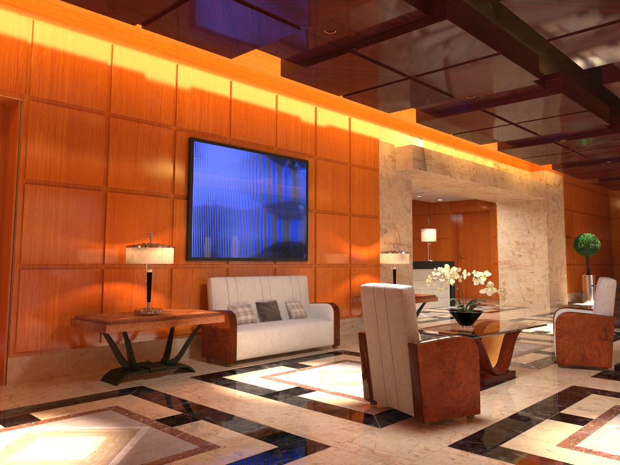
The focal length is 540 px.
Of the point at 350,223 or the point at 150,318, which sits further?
the point at 350,223

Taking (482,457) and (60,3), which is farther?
(60,3)

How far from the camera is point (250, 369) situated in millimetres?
5634

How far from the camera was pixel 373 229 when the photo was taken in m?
8.88

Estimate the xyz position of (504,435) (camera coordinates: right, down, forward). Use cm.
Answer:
(127, 147, 352)

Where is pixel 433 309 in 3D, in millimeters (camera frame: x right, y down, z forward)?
(2921, 2339, 12719)

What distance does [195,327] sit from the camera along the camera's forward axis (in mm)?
6275

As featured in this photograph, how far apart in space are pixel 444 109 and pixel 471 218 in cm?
964

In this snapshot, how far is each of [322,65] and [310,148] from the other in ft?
6.92

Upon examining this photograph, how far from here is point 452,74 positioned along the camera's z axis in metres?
6.18

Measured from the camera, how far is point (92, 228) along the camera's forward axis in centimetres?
546

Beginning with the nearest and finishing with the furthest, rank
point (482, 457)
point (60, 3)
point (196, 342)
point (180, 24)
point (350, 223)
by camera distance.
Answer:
1. point (482, 457)
2. point (180, 24)
3. point (60, 3)
4. point (196, 342)
5. point (350, 223)

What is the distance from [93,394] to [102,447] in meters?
1.41

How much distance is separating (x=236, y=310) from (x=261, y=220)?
1.35 m

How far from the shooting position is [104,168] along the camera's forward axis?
5.62 metres

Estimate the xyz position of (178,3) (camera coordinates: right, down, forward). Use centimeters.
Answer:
(-112, -177, 458)

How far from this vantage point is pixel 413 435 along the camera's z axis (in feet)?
11.5

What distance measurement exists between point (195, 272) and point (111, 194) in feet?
4.44

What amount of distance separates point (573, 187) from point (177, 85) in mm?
13821

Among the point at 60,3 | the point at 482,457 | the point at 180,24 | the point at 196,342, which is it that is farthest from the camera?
the point at 196,342

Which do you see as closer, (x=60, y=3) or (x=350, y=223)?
(x=60, y=3)

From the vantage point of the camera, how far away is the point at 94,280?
214 inches

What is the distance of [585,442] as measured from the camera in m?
3.38
